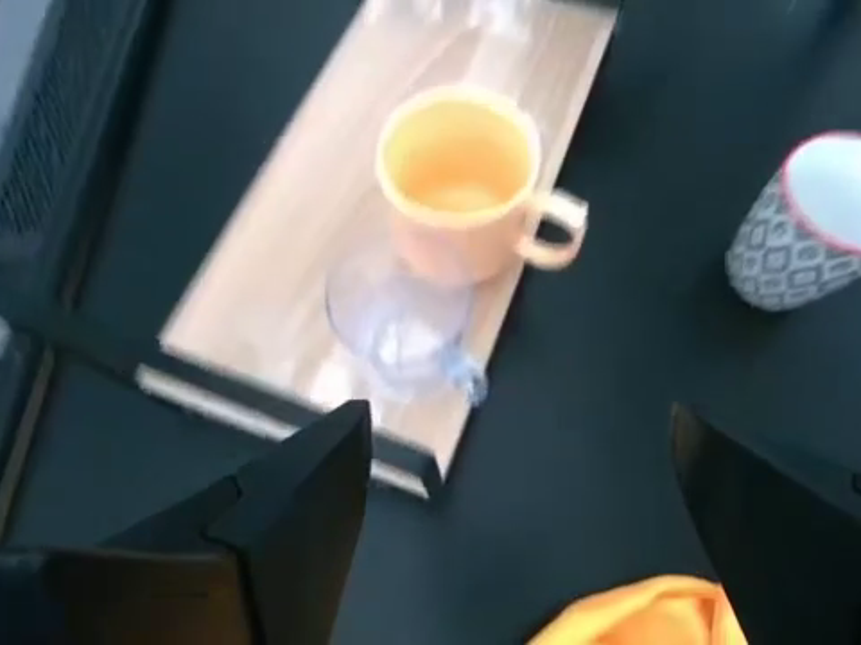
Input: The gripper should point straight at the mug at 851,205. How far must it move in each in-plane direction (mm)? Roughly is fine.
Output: Right 206 millimeters and up 9 millimeters.
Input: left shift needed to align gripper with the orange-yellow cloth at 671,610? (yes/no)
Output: No.
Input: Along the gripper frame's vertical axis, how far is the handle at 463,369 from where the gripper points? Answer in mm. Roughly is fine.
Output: Down 89 millimeters.
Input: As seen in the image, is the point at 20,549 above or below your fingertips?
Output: Below.
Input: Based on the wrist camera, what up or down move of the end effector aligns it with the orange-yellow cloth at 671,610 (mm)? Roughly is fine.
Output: Down 210 millimeters.
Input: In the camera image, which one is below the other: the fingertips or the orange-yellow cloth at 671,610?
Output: The orange-yellow cloth at 671,610.
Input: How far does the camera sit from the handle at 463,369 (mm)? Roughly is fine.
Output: 354 millimeters.
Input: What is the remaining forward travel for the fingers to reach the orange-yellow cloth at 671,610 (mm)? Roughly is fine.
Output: 159 millimeters.
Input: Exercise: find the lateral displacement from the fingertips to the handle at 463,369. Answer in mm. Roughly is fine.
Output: Left 15 millimeters.
